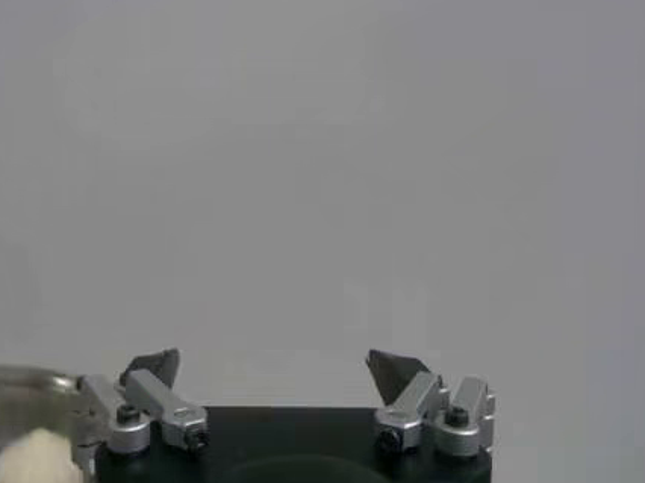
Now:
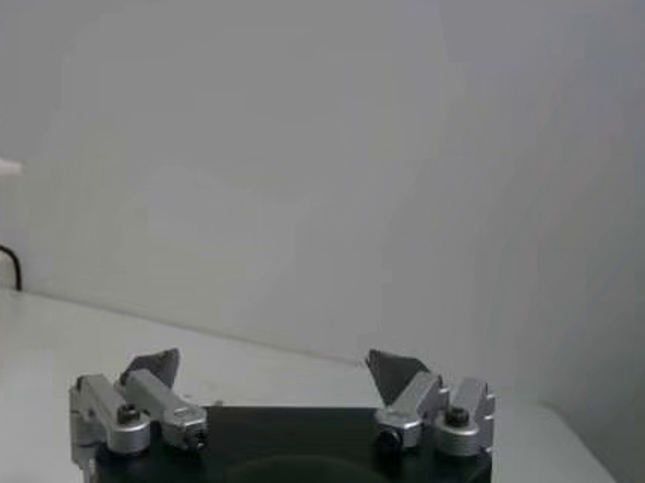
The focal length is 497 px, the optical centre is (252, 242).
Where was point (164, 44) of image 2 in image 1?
[348, 313]
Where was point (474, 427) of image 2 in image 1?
on the gripper
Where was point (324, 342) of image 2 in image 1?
out of view
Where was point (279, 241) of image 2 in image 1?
out of view
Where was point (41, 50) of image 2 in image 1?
[224, 303]
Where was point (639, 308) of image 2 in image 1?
out of view
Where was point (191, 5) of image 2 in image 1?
[379, 276]
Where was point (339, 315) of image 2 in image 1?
out of view
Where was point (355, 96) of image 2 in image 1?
[586, 400]
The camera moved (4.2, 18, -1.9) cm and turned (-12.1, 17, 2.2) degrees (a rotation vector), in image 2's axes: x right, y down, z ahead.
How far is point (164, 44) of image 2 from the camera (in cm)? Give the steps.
Match in image 1: (348, 313)
Lens distortion: small
Without the rotation = (348, 313) rotated by (12.1, -17, -2.2) degrees = (199, 206)
Shift in y = 206 − 44 = 162 px
Pixels from centre = 206 − 242 = -36 px
Depth = (focal length × move down − pixels from centre × move ahead) / shift = (497 × 18 − (-36) × (-1.9)) / 162 = (8946 − 68.4) / 162 = 8877.6 / 162 = 54.8 cm
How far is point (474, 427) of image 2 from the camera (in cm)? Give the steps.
Match in image 1: it moves with the camera, so can't triangulate
Depth by eye ≈ 15.1 cm
